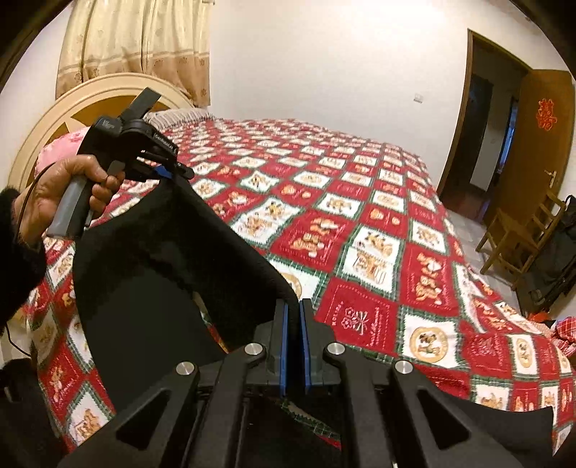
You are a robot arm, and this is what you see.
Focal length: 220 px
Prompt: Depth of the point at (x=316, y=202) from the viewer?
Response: 444mm

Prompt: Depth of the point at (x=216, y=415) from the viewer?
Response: 44mm

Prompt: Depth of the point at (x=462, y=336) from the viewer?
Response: 196mm

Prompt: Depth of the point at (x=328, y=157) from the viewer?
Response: 712mm

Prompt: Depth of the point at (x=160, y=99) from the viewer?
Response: 1300mm

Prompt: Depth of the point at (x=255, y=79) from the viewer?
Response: 1741mm

